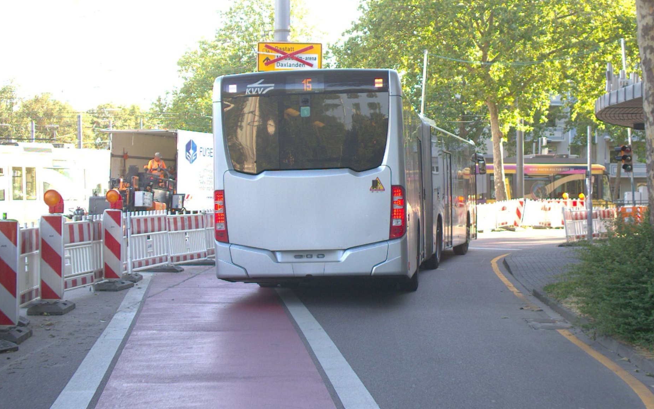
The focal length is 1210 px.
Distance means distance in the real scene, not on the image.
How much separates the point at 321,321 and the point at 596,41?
35.6 m

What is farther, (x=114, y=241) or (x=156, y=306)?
(x=114, y=241)

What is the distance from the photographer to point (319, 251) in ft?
49.4

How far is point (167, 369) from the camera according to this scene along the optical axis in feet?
33.7

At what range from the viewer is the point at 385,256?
1499 centimetres

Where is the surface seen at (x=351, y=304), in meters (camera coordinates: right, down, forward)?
(0.33, 1.34, 16.29)

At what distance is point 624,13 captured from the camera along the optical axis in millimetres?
48239

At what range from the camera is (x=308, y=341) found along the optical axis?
12.2 m

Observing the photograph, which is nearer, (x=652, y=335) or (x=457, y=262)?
(x=652, y=335)

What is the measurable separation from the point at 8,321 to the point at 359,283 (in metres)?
6.78

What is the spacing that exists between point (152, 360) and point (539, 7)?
3845 cm

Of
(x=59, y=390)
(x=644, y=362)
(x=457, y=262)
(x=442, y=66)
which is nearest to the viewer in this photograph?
(x=59, y=390)

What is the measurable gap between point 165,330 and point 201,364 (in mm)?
2495

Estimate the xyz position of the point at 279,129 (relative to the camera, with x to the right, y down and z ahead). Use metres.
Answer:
(-0.60, -0.94, 15.12)

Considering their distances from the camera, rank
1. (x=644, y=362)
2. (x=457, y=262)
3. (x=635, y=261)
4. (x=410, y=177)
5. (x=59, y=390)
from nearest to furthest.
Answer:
(x=59, y=390), (x=644, y=362), (x=635, y=261), (x=410, y=177), (x=457, y=262)

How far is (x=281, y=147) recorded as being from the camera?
15094 millimetres

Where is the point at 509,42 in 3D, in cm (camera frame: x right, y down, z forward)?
(684, -604, 4554)

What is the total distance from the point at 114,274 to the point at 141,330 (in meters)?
4.98

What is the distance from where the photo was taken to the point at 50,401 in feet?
28.6

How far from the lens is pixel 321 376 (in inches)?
394

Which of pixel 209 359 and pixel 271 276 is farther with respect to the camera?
pixel 271 276

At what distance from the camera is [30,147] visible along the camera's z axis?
45855 mm

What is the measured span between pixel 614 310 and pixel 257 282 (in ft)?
17.4
